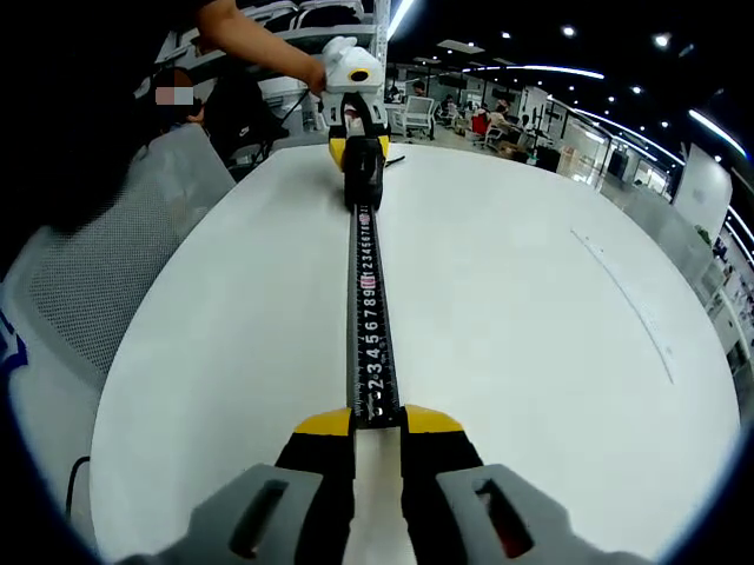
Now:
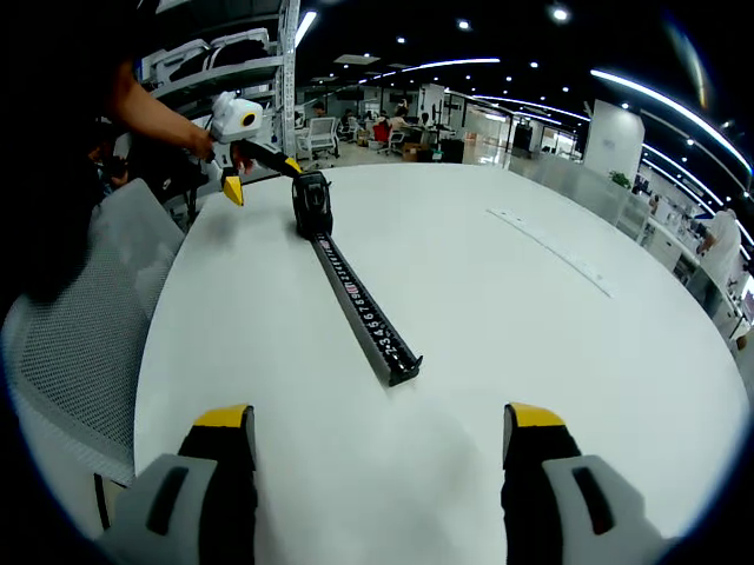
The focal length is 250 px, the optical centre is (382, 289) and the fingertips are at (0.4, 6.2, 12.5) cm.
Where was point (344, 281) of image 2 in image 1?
[363, 270]
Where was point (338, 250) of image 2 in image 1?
[376, 228]
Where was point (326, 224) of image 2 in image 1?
[373, 197]
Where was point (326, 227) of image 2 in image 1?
[373, 201]
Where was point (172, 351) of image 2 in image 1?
[172, 301]
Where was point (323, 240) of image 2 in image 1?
[364, 214]
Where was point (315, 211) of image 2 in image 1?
[362, 179]
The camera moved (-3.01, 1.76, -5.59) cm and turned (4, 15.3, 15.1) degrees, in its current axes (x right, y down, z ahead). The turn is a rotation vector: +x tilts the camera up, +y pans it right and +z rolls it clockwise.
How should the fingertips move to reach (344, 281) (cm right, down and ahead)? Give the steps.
Match in image 1: (363, 270)
Lens distortion: small
With the camera's turn undone = (363, 270) rotated by (-4, -15.3, -15.1) degrees = (291, 302)
Disparity in x = 291 - 344 = -53 px
Pixels from centre = 291 - 382 = -91 px
Depth = (focal length × move right - pixels from centre × move ahead) / disparity = (250 × (-3.01) - (-91) × (-5.59)) / (-53) = (-752.5 - 508.69) / (-53) = -1261.19 / (-53) = 23.8 cm
Right of the camera = (x - centre x) × depth / focal length = (344 - 382) × 23.8 / 250 = -3.6 cm
Down from the camera = (y - centre y) × depth / focal length = (281 - 289) × 23.8 / 250 = -0.8 cm
From the fingertips = (right, down, depth) - fingertips = (-3.6, -0.8, 23.8) - (0.4, 6.2, 12.5) = (-4.0, -7.0, 11.3) cm
If I closed now, would that point be between the fingertips? no
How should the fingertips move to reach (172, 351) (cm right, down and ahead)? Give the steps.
Match in image 1: (172, 301)
Lens distortion: too large to triangulate
Estimated depth ≈ 17.2 cm
Right of the camera ≈ -20.2 cm
Down from the camera ≈ 5.9 cm
From the fingertips = (right, down, depth) - fingertips = (-20.2, 5.9, 17.2) - (0.4, 6.2, 12.5) = (-20.6, -0.3, 4.7) cm
If I closed now, would that point be between the fingertips? no
